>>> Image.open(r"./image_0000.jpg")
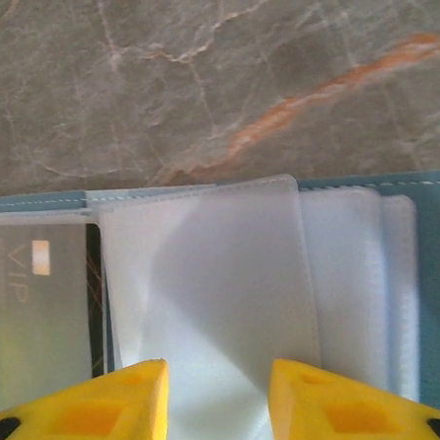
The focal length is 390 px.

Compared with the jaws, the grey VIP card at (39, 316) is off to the left.
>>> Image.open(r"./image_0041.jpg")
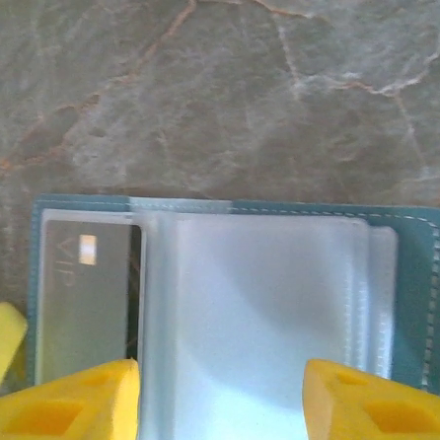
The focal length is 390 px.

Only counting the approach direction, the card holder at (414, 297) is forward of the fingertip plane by 1.0 cm.
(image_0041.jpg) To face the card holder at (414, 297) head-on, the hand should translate 4.8 cm to the right and 1.6 cm up.
